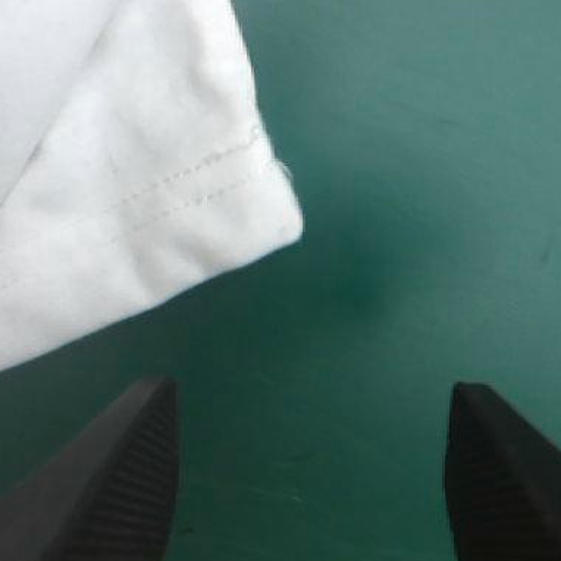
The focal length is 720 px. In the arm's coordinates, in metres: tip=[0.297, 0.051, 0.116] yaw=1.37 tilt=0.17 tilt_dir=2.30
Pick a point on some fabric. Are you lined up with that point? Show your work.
Fabric: pixel (58, 162)
Where the gripper would land: (293, 349)
Error right in the picture ≈ -0.047 m
Error up in the picture ≈ 0.041 m
Picture right, in the arm's axes = (cos(yaw), sin(yaw)) = (cos(1.37), sin(1.37)) = (0.199, 0.980)
Picture up, in the arm's axes = (-sin(yaw), cos(yaw)) = (-0.980, 0.199)
Move = error right × picture right + error up × picture up = -0.047 × (0.199, 0.980) + 0.041 × (-0.980, 0.199) = (-0.050, -0.038) m
Goal = tip + move = (0.297, 0.051) + (-0.050, -0.038) = (0.247, 0.013) m
Distance to move = √((-0.050)² + (-0.038)²) = 0.063 m
Lined up (within 0.02 m)? 0.063 ≥ 0.02, so no
